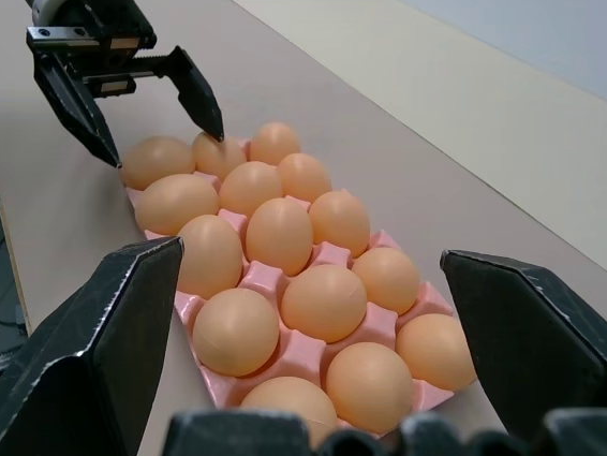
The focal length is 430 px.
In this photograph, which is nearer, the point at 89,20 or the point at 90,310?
the point at 90,310

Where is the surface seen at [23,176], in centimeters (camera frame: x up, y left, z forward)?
(3.8, 20.7, 30.2)

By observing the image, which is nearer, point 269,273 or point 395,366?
point 395,366

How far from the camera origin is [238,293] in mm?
199

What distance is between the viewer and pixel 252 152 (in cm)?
31.8

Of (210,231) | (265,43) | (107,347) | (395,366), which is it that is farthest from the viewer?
(265,43)

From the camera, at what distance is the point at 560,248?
354 mm

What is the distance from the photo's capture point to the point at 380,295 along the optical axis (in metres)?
0.23

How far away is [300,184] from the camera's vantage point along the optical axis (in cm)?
28.7

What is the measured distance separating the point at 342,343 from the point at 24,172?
0.27 m

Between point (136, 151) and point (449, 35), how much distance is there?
0.73m

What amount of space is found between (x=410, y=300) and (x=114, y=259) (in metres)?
0.19

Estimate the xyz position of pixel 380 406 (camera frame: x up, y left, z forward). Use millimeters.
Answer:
(-77, -33, 183)

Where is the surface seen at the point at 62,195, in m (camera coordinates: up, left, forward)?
(0.023, 0.172, 0.295)

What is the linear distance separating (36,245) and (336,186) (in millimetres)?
229

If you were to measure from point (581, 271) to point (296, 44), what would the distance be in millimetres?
472

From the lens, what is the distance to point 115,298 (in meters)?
0.06

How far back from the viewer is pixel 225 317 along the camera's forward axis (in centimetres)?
18.7

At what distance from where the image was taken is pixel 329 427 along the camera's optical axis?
0.547ft

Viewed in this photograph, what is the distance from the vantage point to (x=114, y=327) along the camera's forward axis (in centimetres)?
6.1

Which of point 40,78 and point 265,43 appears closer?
point 40,78

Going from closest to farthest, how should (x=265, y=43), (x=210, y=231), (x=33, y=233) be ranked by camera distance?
(x=210, y=231)
(x=33, y=233)
(x=265, y=43)

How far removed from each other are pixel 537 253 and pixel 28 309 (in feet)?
1.18
